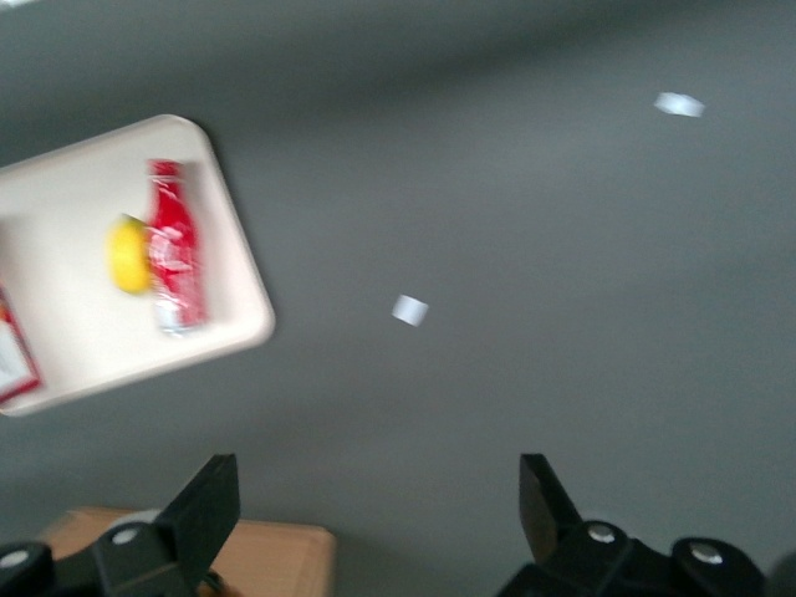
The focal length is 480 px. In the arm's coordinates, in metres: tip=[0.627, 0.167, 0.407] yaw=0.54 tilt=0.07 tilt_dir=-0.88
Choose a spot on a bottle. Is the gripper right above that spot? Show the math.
Bottle: at (175, 264)
Where the gripper would land: (392, 273)
Offset right in the picture ≈ -0.233 m
Offset up in the picture ≈ 0.022 m
Picture right, in the arm's axes = (cos(yaw), sin(yaw)) = (cos(0.54), sin(0.54)) = (0.858, 0.514)
Picture up, in the arm's axes = (-sin(yaw), cos(yaw)) = (-0.514, 0.858)
Move = offset right × picture right + offset up × picture up = -0.233 × (0.858, 0.514) + 0.022 × (-0.514, 0.858) = (-0.211, -0.101) m
New position = tip + move = (0.627, 0.167) + (-0.211, -0.101) = (0.416, 0.066) m
Distance to move = √((-0.211)² + (-0.101)²) = 0.234 m
Lined up (within 0.02 m)? 0.234 ≥ 0.02, so no
